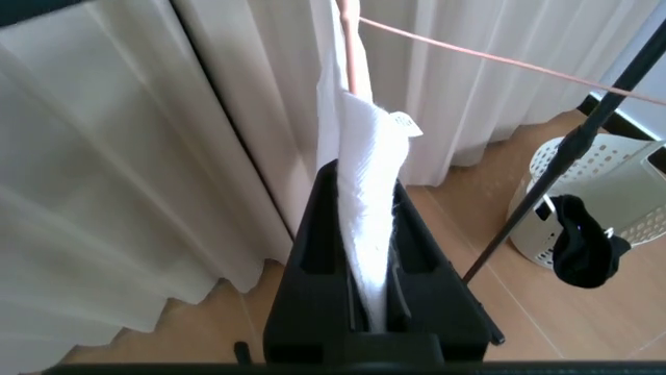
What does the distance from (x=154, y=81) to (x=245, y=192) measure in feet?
1.028

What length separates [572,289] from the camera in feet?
3.673

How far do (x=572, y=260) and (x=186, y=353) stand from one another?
3.941 feet

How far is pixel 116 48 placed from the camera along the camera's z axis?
496 mm

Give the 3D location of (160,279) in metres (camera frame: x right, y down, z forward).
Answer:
(-0.501, 0.273, 1.001)

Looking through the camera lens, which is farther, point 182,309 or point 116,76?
point 182,309

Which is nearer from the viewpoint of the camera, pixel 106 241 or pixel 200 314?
pixel 106 241

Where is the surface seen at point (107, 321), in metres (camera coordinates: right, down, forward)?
(-0.684, 0.413, 1.036)

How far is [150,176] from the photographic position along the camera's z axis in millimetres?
669

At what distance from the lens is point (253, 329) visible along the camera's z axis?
1.161 metres

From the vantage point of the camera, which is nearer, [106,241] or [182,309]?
[106,241]

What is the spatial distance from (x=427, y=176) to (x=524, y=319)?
580 millimetres

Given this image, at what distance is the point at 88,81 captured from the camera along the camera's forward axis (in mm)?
501

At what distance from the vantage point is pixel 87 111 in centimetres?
52.9

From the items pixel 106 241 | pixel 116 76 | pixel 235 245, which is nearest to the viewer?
pixel 116 76

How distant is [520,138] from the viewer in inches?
58.24

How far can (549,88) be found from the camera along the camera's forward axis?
1261 millimetres

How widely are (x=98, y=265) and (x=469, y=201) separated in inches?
48.98

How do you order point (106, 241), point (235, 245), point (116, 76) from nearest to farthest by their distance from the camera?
point (116, 76)
point (106, 241)
point (235, 245)

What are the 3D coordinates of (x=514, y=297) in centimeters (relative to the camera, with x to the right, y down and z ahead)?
(61.6, 36.7, 112.6)

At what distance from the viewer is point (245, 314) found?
1.192 metres

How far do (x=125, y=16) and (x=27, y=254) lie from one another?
0.598m

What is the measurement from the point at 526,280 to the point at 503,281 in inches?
3.00
